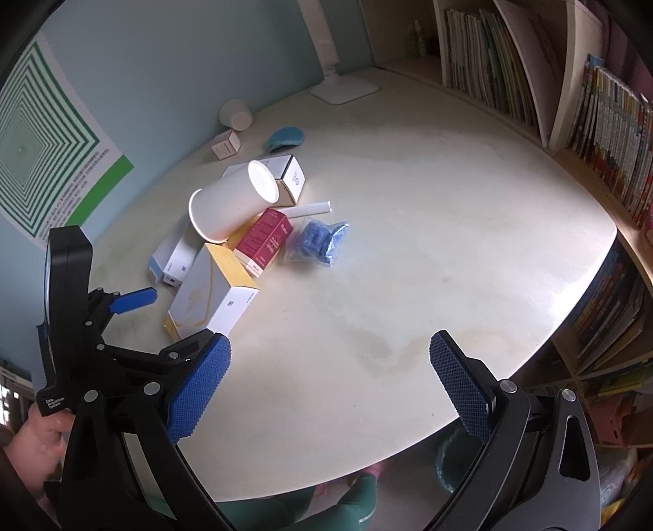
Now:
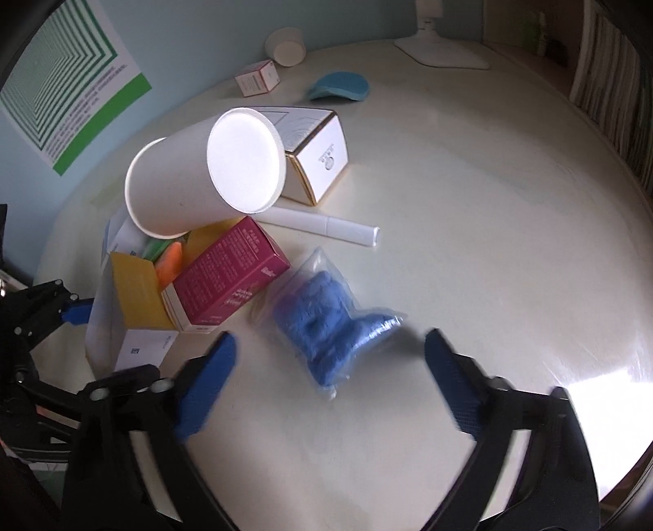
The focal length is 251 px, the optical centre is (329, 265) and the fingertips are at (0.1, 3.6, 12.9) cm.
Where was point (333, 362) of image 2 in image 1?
[327, 247]
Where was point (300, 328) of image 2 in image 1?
[309, 242]
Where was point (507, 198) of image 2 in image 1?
[399, 166]
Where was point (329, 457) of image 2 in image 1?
[345, 308]
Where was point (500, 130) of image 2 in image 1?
[391, 131]
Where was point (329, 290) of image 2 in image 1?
[317, 224]
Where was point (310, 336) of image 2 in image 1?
[314, 243]
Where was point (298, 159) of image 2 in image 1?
[283, 181]
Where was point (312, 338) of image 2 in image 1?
[315, 244]
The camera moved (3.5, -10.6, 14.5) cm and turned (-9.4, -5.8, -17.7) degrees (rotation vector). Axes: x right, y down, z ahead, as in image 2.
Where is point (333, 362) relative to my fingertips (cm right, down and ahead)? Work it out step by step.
Same point in image 1: (327, 247)
Lens distortion: small
With the camera's turn undone = (327, 247) rotated by (9.4, 5.8, 17.7) degrees = (365, 209)
Disparity in y = 209 - 362 = -153 px
Pixels from centre = 209 - 265 = -56 px
Depth = (focal length * move down - pixels from centre * move ahead) / disparity = (251 * (-10.6) - (-56) * 14.5) / (-153) = (-2660.6 - (-812)) / (-153) = -1848.6 / (-153) = 12.1 cm
Right of the camera: about 0.2 cm
Down from the camera: about 5.0 cm
Offset = (right, down, depth) - fingertips = (0.2, 5.0, 12.1) - (0.1, 3.6, 12.9) = (0.1, 1.4, -0.8) cm
Is that point where the fingertips would close? maybe
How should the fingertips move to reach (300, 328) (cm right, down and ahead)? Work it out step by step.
Same point in image 1: (309, 242)
Lens distortion: small
With the camera's turn undone = (309, 242) rotated by (9.4, 5.8, 17.7) degrees = (349, 199)
Disparity in y = 199 - 328 = -129 px
Pixels from centre = 199 - 265 = -66 px
Depth = (focal length * move down - pixels from centre * move ahead) / disparity = (251 * (-10.6) - (-66) * 14.5) / (-129) = (-2660.6 - (-957)) / (-129) = -1703.6 / (-129) = 13.2 cm
Right of the camera = (x - centre x) * depth / focal length = (300 - 329) * 13.2 / 251 = -1.5 cm
Down from the camera = (y - centre y) * depth / focal length = (328 - 265) * 13.2 / 251 = 3.3 cm
Offset = (right, down, depth) - fingertips = (-1.5, 3.3, 13.2) - (0.1, 3.6, 12.9) = (-1.6, -0.3, 0.3) cm
Is that point where the fingertips would close? yes
